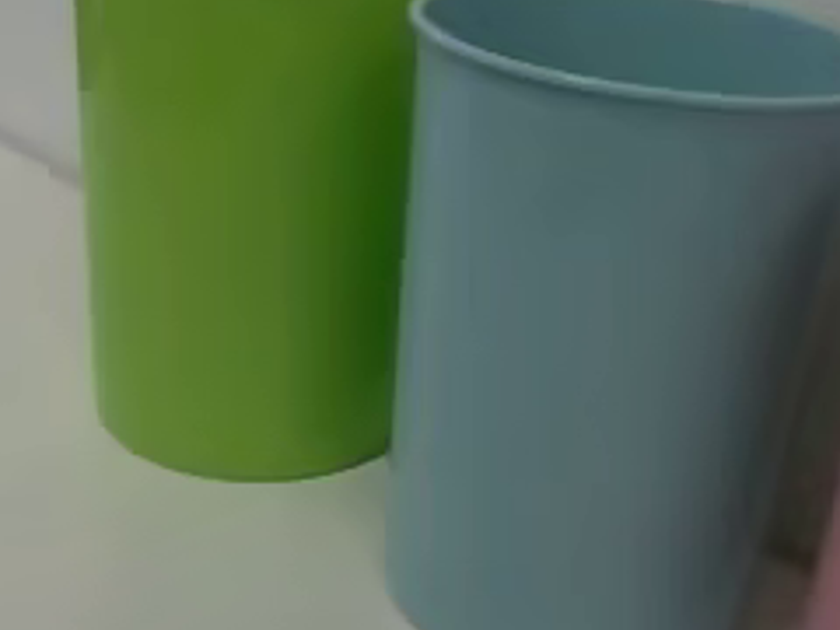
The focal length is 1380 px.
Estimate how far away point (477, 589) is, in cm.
50.3
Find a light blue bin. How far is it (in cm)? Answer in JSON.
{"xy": [614, 260], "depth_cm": 42.3}
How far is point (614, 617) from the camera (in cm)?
49.4
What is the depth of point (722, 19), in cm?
51.4
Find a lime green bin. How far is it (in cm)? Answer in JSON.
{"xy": [246, 120], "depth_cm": 52.8}
